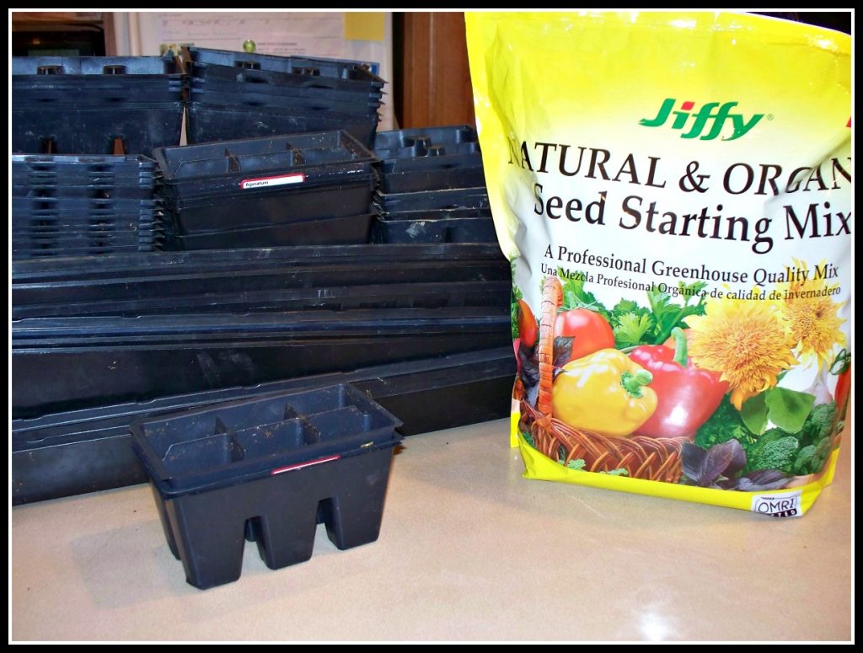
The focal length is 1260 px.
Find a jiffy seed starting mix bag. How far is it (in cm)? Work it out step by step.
Location: (674, 247)
Endpoints: (633, 15), (719, 502)
Apparent size = sqrt((719 - 633)^2 + (502 - 15)^2) = 495 px
True size ≈ 34.5 cm
Distance = focal length * true size / apparent size = 1260 * 34.5 / 495 = 87.8 cm
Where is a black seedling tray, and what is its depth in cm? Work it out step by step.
Location: (115, 461)
Endpoints: (12, 461), (512, 374)
Apparent size = sqrt((512 - 12)^2 + (461 - 374)^2) = 508 px
True size ≈ 37.5 cm
Distance = focal length * true size / apparent size = 1260 * 37.5 / 508 = 93.0 cm
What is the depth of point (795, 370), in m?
0.880
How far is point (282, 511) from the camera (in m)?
0.835
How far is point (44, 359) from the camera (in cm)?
89.5
